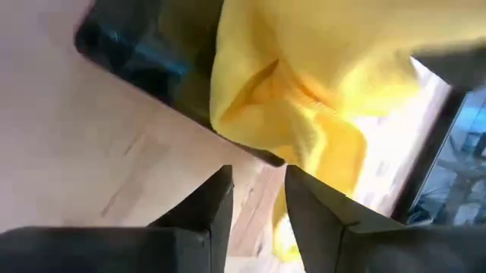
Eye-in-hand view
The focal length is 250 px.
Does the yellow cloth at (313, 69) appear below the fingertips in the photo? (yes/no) No.
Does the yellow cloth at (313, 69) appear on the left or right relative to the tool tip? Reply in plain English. In this image, the yellow cloth at (313, 69) sits on the gripper's right.
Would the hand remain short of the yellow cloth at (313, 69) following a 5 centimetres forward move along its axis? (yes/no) no
